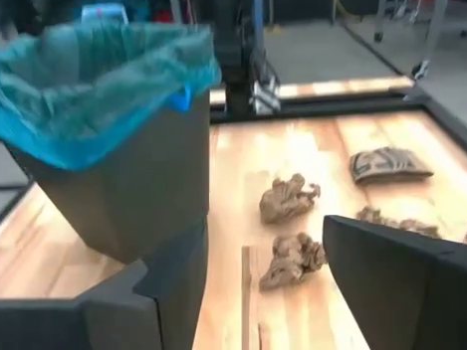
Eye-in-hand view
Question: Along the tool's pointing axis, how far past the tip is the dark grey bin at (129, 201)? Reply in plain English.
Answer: In the gripper's forward direction, the gap from the tips to the dark grey bin at (129, 201) measures 188 millimeters.

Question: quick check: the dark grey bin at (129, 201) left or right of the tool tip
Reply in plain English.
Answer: To line up with the dark grey bin at (129, 201), the gripper must shift left.

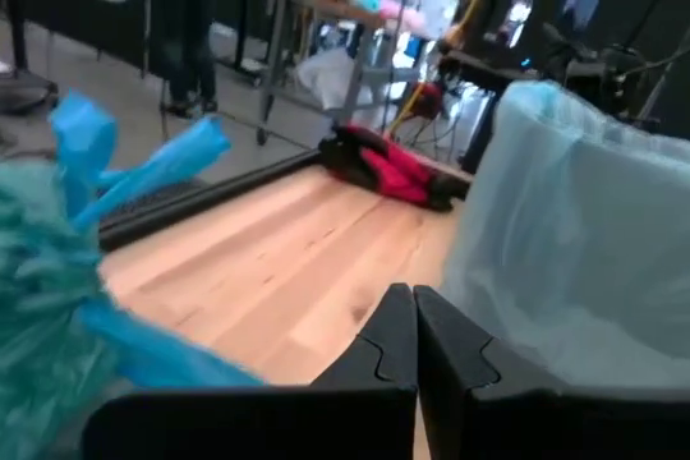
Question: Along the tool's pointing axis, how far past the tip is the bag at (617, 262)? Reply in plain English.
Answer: In the gripper's forward direction, the gap from the tips to the bag at (617, 262) measures 116 millimeters.

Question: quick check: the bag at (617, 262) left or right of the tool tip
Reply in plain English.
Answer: To line up with the bag at (617, 262), the gripper must shift right.

